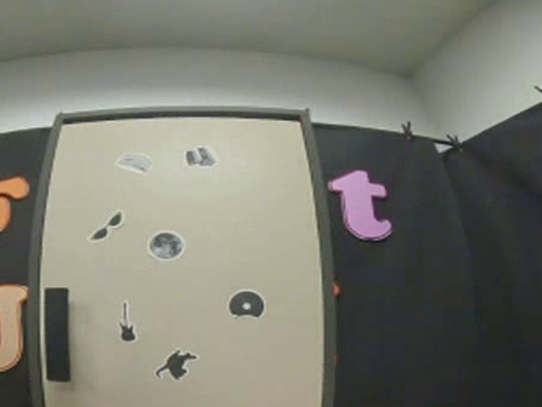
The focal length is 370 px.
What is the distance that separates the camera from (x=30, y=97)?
3.768 feet

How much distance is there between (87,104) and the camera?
48.69 inches

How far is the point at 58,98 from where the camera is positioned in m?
1.208

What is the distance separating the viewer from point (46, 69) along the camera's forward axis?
1217 millimetres
